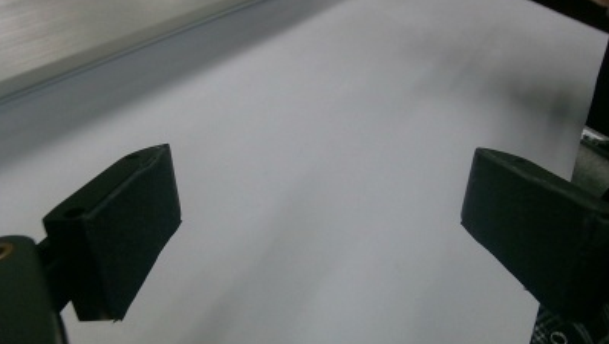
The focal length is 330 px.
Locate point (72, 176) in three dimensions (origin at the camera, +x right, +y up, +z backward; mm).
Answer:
(-121, -2, -170)

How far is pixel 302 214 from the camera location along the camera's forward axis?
0.612ft

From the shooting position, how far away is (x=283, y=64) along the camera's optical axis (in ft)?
0.87

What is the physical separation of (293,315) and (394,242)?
7.1 cm

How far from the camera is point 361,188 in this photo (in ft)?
0.68

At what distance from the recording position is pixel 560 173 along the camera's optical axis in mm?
259

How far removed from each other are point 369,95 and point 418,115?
42mm

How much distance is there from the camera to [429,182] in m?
0.22

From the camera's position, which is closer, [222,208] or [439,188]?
[222,208]

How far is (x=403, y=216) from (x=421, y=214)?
1.3 cm

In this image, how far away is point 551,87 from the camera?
336 millimetres

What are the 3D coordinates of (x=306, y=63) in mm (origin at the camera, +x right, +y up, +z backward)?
(2, 89, -271)

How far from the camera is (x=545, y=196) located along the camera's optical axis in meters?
0.06

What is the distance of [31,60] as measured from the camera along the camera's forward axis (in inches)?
7.60

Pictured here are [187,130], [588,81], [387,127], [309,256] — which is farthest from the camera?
[588,81]

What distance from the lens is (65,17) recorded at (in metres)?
0.22

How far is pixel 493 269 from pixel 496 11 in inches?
14.42

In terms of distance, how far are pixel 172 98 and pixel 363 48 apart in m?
0.18

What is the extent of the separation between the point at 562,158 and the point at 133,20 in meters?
0.35

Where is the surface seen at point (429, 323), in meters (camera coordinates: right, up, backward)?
(0.062, -0.075, -0.165)

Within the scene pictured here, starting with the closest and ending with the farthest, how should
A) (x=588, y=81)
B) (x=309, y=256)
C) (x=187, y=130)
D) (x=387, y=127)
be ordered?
(x=309, y=256), (x=187, y=130), (x=387, y=127), (x=588, y=81)

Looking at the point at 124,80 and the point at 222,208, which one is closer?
the point at 222,208
